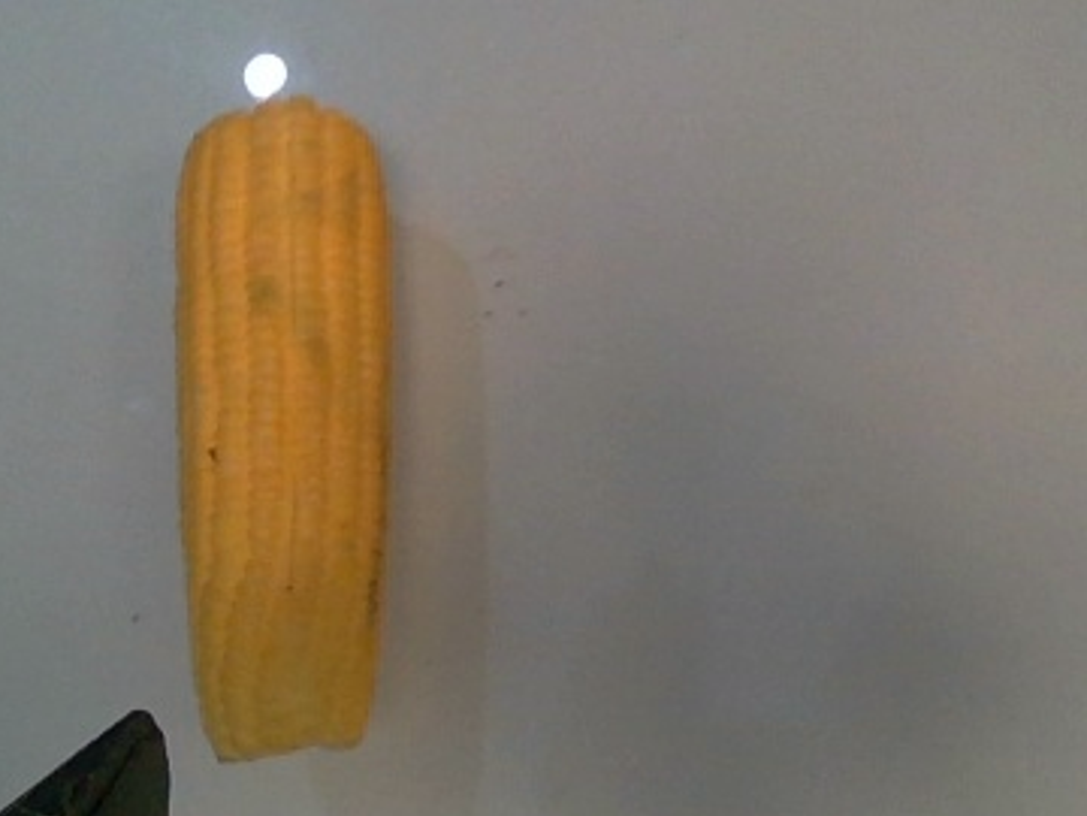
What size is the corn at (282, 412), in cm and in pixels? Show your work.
Physical span ≈ 15.1 cm
Edge pixels: (282, 101), (282, 751)
Span in pixels = 751 − 101 = 650 px
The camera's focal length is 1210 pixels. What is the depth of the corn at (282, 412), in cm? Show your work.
Depth = focal length × physical span / span in pixels = 1210 × 15.1 / 650 = 28.1 cm
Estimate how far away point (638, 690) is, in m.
0.297
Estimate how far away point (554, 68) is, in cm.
33.0
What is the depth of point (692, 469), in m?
0.304
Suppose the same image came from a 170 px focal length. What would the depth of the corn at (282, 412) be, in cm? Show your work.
Depth = focal length × physical span / span in pixels = 170 × 15.1 / 650 = 3.9 cm
